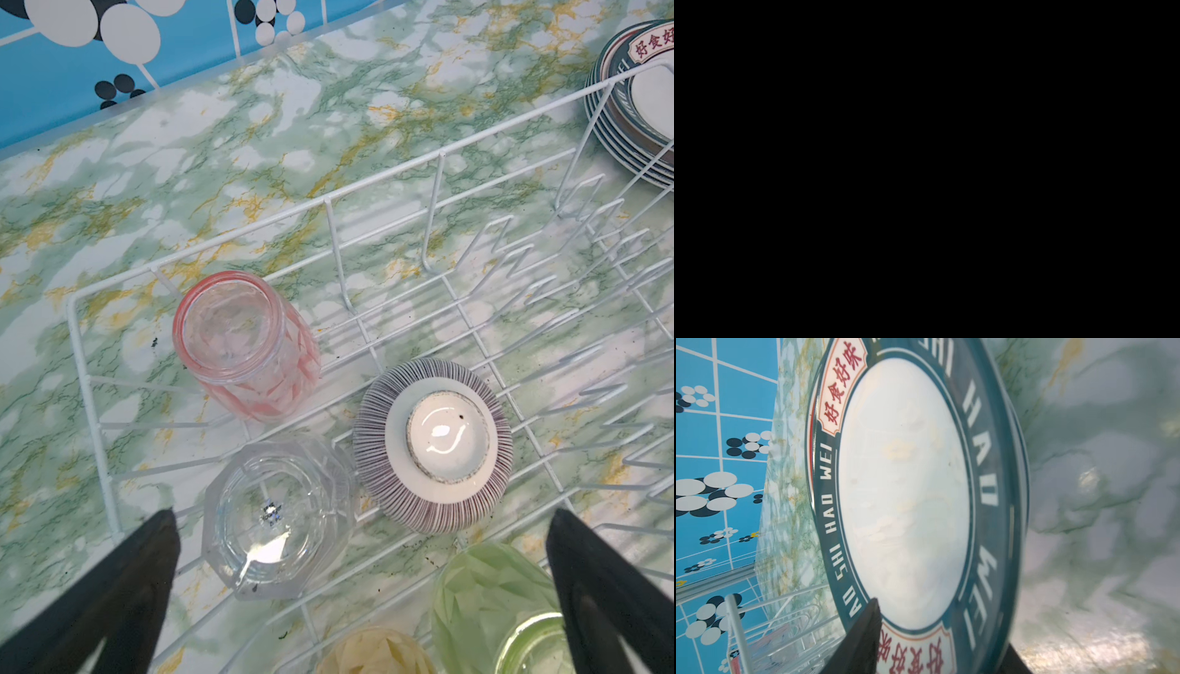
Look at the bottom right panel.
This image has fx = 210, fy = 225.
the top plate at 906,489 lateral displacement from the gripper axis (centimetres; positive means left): +1.0
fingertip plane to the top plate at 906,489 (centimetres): 6.4
